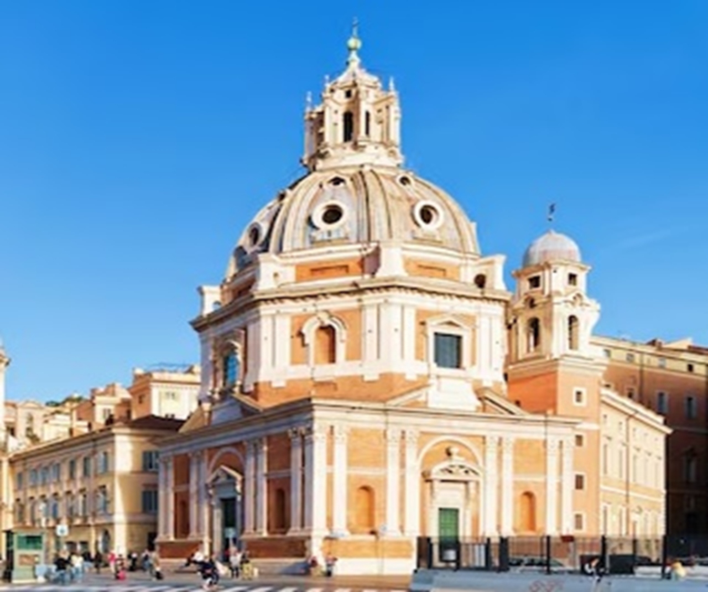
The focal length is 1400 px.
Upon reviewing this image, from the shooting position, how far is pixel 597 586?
35188 millimetres

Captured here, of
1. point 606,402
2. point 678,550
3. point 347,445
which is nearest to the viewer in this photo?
point 678,550

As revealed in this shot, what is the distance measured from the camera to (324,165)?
252ft

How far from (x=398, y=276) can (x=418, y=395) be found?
5.88 metres

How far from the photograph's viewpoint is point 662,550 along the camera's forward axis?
123 ft

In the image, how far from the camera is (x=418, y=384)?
6656 cm

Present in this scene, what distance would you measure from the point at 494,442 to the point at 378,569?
8.78 metres

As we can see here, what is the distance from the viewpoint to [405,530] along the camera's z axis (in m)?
63.5

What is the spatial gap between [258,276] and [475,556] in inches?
1227

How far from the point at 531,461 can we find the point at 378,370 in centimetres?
868

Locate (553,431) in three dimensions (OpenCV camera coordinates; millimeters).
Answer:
(9717, 6590, 68062)

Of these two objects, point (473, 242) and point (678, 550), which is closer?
point (678, 550)

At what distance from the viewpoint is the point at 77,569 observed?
54.6 metres

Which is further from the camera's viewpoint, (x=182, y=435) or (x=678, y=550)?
(x=182, y=435)

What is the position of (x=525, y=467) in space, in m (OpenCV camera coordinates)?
(8.25, 8.28, 67.31)

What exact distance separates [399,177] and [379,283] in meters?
8.74

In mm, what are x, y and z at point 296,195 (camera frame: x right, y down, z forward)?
(-2997, -5285, 73125)

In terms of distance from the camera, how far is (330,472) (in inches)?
2459

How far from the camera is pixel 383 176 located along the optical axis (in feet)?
240

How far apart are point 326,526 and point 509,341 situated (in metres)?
19.4

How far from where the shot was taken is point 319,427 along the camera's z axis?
6228 centimetres

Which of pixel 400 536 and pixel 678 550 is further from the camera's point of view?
pixel 400 536

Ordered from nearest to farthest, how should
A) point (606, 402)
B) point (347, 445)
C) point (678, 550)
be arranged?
point (678, 550), point (347, 445), point (606, 402)
